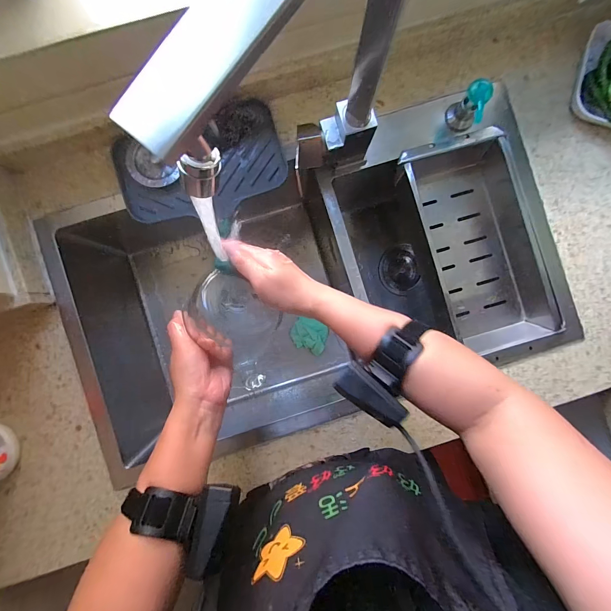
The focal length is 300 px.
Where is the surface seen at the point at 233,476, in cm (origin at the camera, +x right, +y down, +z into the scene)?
(-10.7, 25.6, 44.9)

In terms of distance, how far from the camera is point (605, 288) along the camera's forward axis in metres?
0.474

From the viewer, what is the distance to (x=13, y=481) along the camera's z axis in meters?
0.447

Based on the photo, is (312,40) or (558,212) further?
(558,212)

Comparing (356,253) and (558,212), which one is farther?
(356,253)

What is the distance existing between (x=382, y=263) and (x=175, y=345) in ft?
1.502

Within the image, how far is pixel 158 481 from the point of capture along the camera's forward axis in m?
0.287

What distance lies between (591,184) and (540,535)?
54.7cm

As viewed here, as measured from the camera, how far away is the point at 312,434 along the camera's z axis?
17.84 inches

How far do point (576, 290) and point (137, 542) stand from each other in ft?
2.116

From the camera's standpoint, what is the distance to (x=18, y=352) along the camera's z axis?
0.446 m

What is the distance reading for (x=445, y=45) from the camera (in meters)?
0.464

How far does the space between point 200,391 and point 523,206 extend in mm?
537

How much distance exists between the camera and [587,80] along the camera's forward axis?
0.472 m

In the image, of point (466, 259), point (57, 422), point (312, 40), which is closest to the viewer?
point (312, 40)

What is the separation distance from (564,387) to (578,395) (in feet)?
0.085

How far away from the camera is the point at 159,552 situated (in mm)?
257

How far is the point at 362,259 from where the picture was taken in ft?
2.178

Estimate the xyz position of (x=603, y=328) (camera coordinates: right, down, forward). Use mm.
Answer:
(467, 36, 471)

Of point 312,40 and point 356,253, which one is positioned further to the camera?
point 356,253

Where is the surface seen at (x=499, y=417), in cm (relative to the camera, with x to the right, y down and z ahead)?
(15.2, 8.7, 23.5)

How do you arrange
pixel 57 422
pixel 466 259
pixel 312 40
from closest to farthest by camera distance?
pixel 312 40
pixel 57 422
pixel 466 259

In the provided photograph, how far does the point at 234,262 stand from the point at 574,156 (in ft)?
1.848
